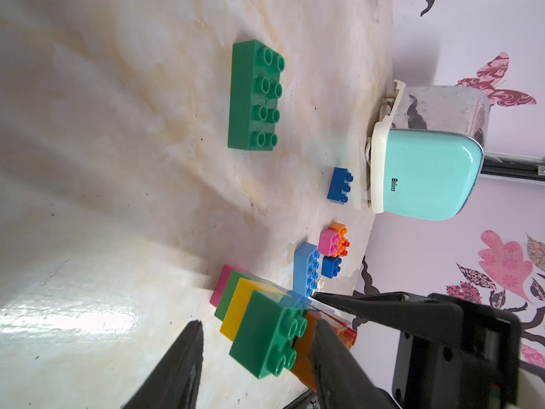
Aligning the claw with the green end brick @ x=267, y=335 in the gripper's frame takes 0.6 cm to the right and 1.4 cm down.
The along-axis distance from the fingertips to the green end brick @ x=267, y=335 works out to 1.0 cm.
